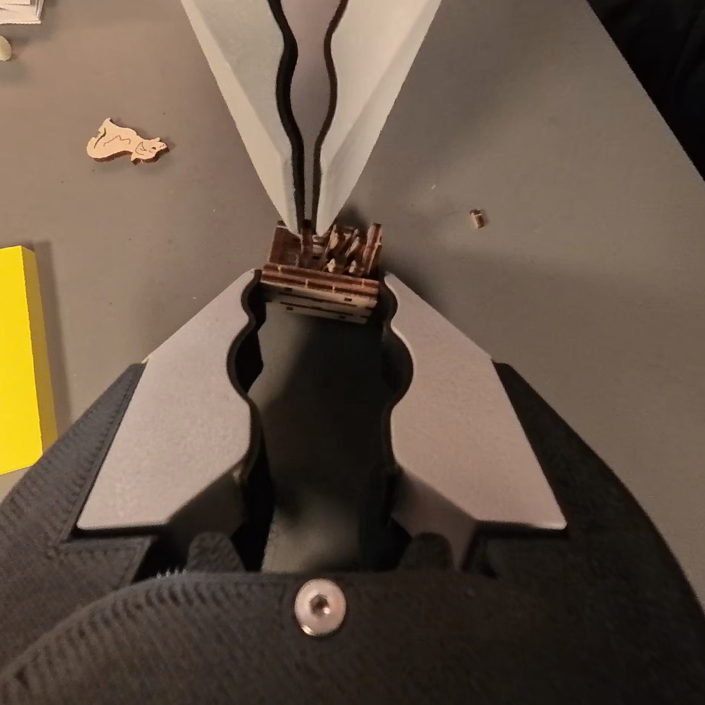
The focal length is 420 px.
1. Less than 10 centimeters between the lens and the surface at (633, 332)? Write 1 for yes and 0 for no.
0
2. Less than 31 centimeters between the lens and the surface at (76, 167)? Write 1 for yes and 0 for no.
1
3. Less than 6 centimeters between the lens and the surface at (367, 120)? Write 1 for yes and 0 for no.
0
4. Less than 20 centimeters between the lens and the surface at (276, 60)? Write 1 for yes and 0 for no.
1
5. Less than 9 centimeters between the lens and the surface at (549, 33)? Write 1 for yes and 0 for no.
0
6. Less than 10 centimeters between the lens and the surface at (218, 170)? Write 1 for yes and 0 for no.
0
